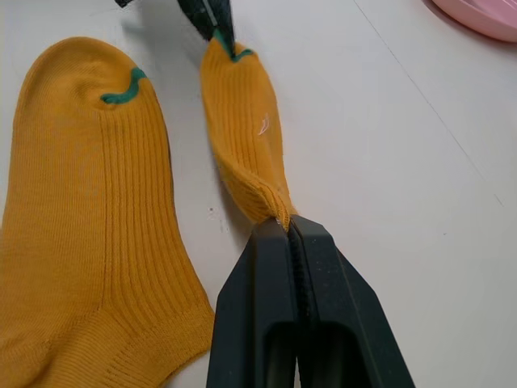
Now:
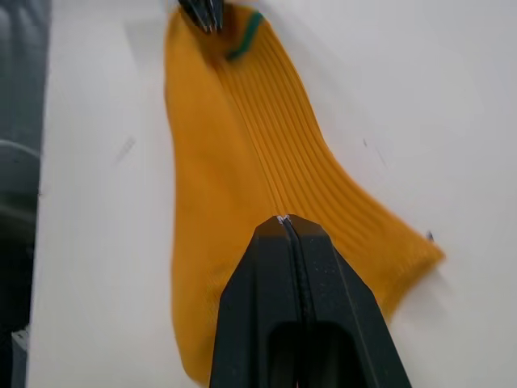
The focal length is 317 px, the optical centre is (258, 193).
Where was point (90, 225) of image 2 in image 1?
out of view
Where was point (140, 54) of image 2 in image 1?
[7, 78]
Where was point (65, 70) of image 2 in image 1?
out of view
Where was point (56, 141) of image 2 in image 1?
out of view
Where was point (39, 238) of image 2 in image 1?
out of view
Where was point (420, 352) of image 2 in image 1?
out of view
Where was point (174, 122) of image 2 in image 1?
[14, 170]
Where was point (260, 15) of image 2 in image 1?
[140, 70]
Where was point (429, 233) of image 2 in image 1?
hidden
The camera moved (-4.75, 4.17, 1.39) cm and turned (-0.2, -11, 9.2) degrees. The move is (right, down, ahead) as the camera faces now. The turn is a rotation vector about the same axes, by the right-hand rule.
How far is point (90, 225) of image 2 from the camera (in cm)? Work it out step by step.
In image 1: out of view, so can't triangulate
Depth by eye ≈ 13.7 cm
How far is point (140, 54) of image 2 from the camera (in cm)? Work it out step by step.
In image 1: (7, 78)
Lens distortion: small
Corrected for the turn = (7, 78) rotated by (0.2, 11, -9.2) degrees = (81, 123)
Disparity in y = 123 - 54 = 69 px
Pixels from centre = 123 - 193 = -70 px
Depth = (focal length * move down - pixels from centre * move ahead) / disparity = (317 * 4.17 - (-70) * 1.39) / 69 = (1321.89 - (-97.3)) / 69 = 1419.19 / 69 = 20.6 cm
